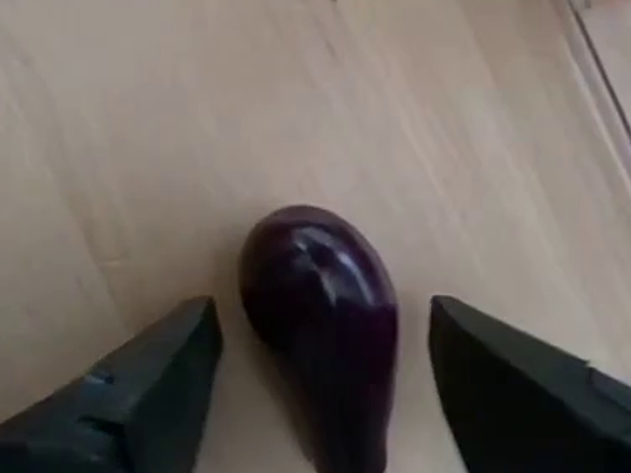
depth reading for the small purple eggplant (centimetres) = 9
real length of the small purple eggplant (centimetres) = 5
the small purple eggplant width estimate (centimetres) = 2
